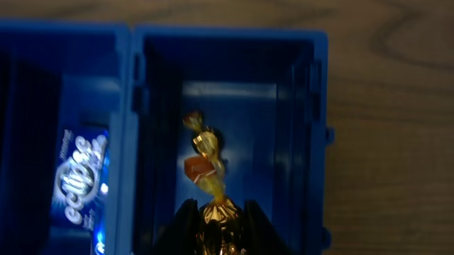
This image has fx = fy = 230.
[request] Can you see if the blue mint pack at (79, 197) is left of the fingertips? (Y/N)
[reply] Y
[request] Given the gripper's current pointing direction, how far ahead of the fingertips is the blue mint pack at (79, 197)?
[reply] 1.9 inches
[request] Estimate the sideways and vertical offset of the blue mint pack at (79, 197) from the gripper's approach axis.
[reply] left by 4.2 inches, down by 1.9 inches
